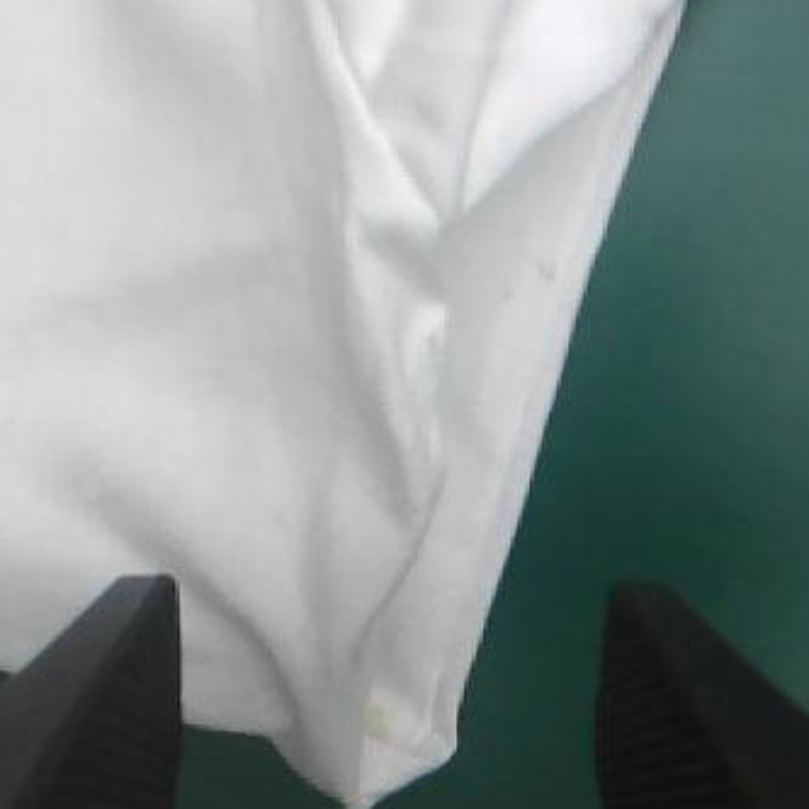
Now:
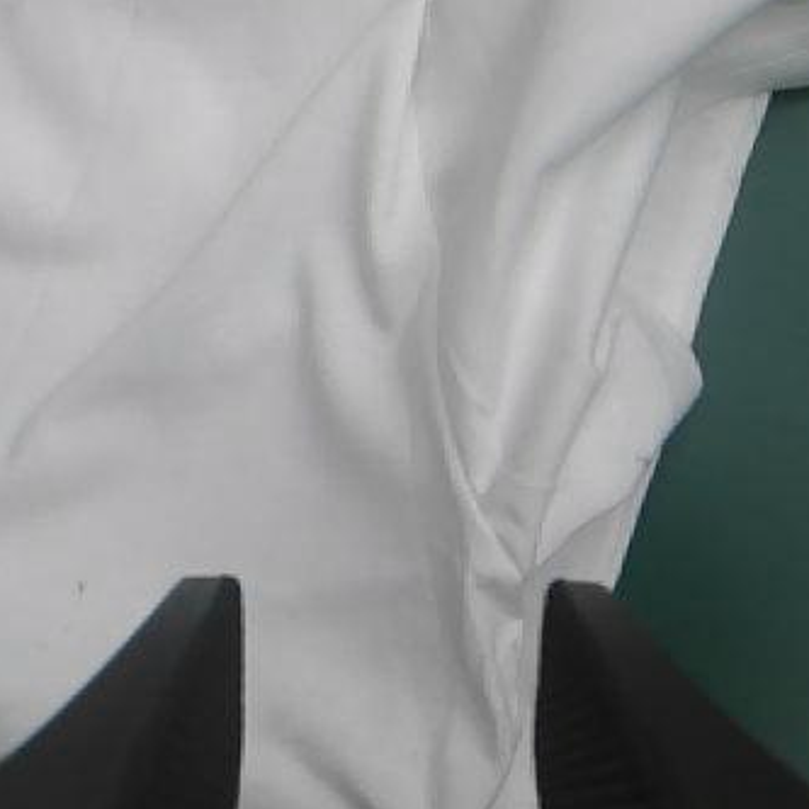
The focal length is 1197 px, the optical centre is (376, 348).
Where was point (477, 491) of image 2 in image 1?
[363, 77]
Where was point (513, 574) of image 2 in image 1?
[427, 220]
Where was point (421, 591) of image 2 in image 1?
[285, 264]
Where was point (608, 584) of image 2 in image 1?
[588, 250]
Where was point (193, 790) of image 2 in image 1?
on the gripper
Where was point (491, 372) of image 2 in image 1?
out of view
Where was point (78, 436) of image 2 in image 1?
out of view
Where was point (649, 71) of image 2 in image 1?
out of view
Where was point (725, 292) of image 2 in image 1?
out of view
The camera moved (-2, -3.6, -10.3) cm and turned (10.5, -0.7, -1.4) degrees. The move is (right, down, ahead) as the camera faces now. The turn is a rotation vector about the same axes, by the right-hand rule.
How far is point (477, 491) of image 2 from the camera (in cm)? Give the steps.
In image 1: (363, 77)
Lens distortion: small
Without the rotation = (363, 77) rotated by (-10.5, 0.7, 1.4) degrees = (382, 301)
Shift in y = 301 - 491 = -190 px
Pixels from centre = 301 - 348 = -47 px
Depth = (focal length × move down - pixels from centre × move ahead) / shift = (1197 × (-3.6) - (-47) × (-10.3)) / (-190) = (-4309.2 - 484.1) / (-190) = -4793.3 / (-190) = 25.2 cm
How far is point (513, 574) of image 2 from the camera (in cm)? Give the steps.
In image 1: (427, 220)
Lens distortion: small
Without the rotation = (427, 220) rotated by (-10.5, 0.7, 1.4) degrees = (442, 441)
Shift in y = 441 - 574 = -133 px
Pixels from centre = 441 - 348 = 93 px
Depth = (focal length × move down - pixels from centre × move ahead) / shift = (1197 × (-3.6) - 93 × (-10.3)) / (-133) = (-4309.2 - (-957.9)) / (-133) = -3351.3 / (-133) = 25.2 cm
